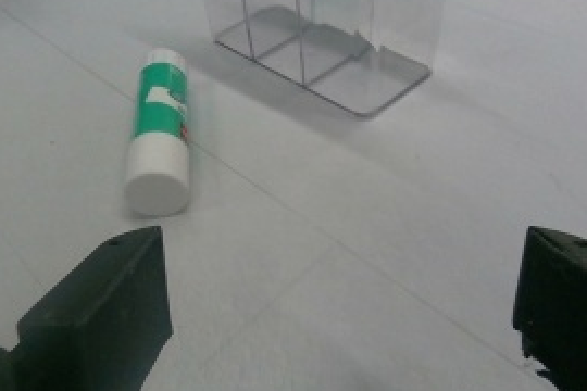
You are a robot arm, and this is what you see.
From where this photo was taken, how far away is the glue stick @ (157,150) in millimetres? -> 191 millimeters
width of the glue stick @ (157,150) in millimetres? -> 21 millimeters
